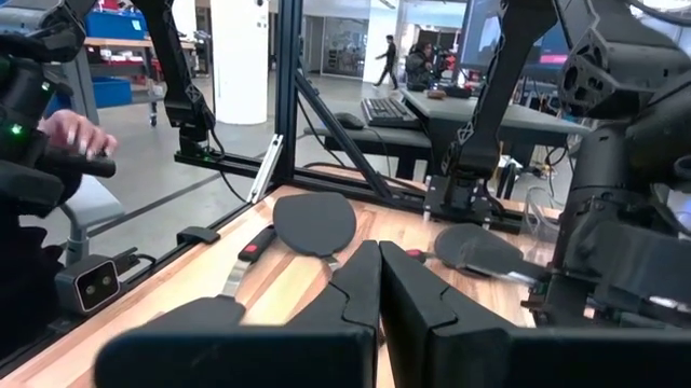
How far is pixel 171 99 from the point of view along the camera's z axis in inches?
29.08

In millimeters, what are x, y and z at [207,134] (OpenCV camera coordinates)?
(-318, -141, 802)

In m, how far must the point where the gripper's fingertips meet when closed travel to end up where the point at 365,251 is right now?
0.017

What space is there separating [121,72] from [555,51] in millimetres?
4167

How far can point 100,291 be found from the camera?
369mm

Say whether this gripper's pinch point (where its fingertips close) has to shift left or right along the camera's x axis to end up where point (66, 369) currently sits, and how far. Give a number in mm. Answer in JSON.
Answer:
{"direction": "left", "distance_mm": 259}

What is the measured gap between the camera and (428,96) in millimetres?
1250

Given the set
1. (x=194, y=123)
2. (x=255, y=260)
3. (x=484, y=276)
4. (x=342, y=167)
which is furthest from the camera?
(x=342, y=167)

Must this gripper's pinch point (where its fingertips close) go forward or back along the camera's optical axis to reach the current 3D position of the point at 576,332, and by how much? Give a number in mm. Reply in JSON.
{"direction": "back", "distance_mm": 74}

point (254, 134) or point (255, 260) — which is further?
point (254, 134)

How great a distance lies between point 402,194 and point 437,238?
14.5cm

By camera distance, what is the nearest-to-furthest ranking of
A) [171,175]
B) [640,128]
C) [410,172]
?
[640,128], [410,172], [171,175]

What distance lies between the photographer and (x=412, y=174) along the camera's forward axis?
1.005m

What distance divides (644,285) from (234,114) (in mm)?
4253

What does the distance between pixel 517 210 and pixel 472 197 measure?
114mm

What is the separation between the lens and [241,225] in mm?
571

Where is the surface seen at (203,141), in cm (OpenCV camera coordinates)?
(-33.0, -12.5, 80.8)

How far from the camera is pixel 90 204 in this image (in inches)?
33.05

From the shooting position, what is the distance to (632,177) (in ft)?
0.760

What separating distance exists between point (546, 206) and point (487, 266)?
1.670ft

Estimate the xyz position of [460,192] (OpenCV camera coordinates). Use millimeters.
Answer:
(210, -6, 647)

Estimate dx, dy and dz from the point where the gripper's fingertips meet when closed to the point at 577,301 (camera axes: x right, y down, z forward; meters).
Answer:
(0.139, 0.050, 0.117)

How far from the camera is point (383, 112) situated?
1.113 metres

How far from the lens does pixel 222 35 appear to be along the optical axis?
3.724m

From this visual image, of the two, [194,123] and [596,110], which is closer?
[596,110]

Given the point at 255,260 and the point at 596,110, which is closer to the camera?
the point at 596,110

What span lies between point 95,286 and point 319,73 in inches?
188.93
